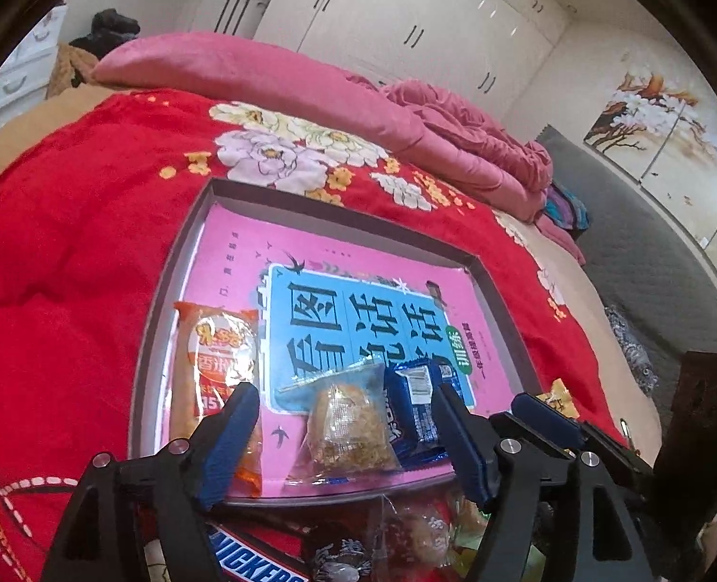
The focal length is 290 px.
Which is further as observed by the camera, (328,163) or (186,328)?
(328,163)

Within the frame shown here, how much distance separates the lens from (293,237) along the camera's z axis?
0.245 m

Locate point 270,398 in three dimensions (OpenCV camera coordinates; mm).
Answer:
(-48, 59, 150)

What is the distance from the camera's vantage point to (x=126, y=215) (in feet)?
0.558

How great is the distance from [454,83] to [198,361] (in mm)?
2878

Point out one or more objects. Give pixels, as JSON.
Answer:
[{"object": "red blanket", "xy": [68, 250]}, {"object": "clear snack wrappers", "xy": [349, 421]}]

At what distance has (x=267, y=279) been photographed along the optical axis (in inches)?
8.06

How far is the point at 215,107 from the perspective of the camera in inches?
14.38

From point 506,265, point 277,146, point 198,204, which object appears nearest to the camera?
point 198,204

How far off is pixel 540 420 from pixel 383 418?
10.7cm

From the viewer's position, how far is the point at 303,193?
1.017 ft

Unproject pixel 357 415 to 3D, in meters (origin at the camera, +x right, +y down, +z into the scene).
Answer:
(0.000, 0.061, 0.135)

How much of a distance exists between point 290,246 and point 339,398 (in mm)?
142

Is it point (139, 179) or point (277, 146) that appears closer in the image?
point (139, 179)

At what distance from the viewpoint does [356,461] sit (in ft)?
0.405

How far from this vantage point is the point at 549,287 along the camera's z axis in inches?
18.91

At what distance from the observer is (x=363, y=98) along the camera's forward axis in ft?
1.831

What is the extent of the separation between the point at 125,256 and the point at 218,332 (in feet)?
0.326
